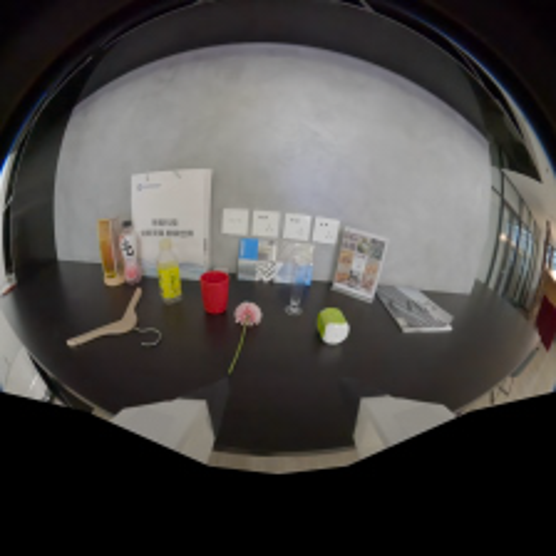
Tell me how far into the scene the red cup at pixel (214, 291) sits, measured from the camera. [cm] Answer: 49.1cm
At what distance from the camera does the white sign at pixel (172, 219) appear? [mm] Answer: 583mm
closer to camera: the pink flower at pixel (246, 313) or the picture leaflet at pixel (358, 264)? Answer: the pink flower
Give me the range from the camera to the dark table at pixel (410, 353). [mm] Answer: 434mm
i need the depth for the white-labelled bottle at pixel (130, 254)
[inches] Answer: 22.0in
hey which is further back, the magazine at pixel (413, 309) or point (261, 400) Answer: the magazine at pixel (413, 309)
